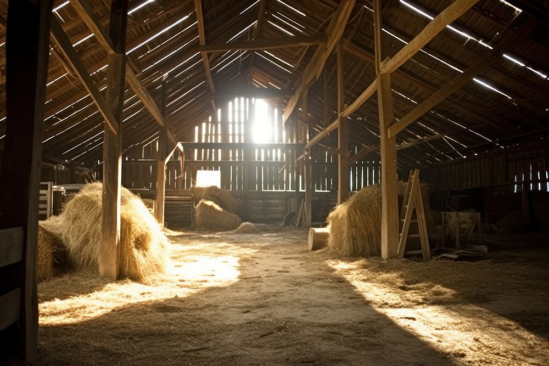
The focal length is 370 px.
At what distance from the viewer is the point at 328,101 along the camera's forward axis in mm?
10922

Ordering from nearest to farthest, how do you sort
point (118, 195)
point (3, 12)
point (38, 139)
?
point (38, 139)
point (118, 195)
point (3, 12)

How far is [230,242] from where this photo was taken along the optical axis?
29.3 ft

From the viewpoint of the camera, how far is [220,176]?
54.2 ft

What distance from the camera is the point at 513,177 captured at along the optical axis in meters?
11.4

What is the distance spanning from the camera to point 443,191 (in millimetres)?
14461

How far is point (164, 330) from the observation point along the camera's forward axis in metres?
2.75

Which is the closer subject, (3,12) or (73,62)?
(73,62)

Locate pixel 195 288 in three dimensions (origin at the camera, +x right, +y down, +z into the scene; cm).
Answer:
(-89, 119, 416)

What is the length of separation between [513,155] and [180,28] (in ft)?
33.6

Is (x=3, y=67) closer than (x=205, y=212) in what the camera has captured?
Yes

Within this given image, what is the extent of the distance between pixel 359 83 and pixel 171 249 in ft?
24.4

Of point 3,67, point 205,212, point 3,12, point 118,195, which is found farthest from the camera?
point 205,212

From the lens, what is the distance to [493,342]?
2463mm

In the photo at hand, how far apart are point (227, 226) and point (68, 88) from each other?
6715 millimetres

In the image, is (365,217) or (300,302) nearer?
(300,302)

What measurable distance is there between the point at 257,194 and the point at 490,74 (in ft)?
33.0

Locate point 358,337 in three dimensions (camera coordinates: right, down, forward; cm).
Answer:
(59, 108, 260)

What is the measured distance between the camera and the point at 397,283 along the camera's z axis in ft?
14.5

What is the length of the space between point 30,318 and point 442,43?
8.41m

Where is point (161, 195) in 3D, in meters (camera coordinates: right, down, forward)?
(-3.36, 0.38, 11.03)

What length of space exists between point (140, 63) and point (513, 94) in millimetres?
8476

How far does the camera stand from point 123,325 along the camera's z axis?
9.43ft
